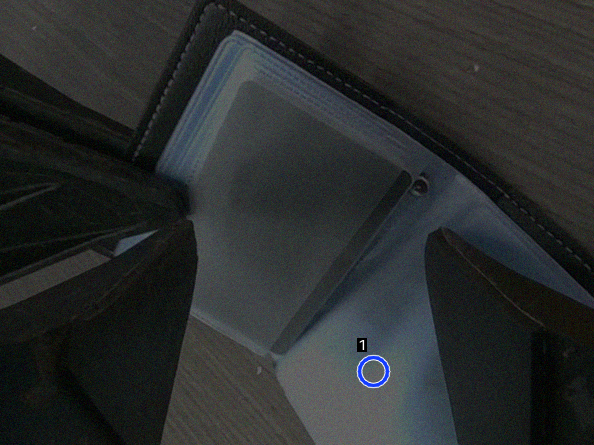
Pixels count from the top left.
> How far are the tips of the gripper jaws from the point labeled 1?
Close to 2.0 inches.
